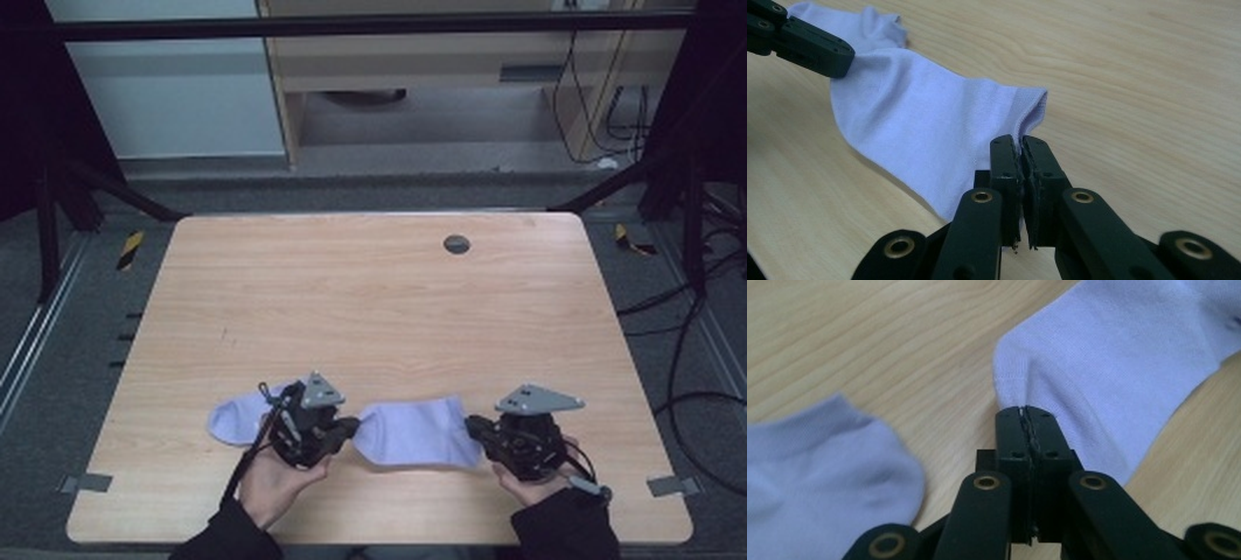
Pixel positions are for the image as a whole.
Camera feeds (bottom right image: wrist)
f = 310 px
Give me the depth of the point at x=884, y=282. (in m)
0.189 metres

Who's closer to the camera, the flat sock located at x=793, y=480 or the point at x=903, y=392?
the flat sock located at x=793, y=480

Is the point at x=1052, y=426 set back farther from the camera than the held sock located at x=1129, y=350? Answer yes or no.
no

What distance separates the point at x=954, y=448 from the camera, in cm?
15.2 centimetres

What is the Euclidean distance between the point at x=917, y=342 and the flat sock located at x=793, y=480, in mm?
92 millimetres

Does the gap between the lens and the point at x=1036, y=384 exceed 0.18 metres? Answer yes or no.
no

